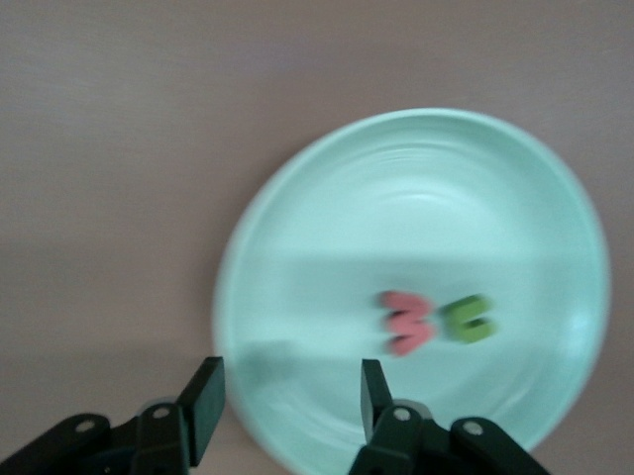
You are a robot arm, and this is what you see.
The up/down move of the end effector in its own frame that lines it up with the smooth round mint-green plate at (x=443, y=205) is 0.073m up.
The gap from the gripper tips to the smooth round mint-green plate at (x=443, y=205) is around 0.114m.
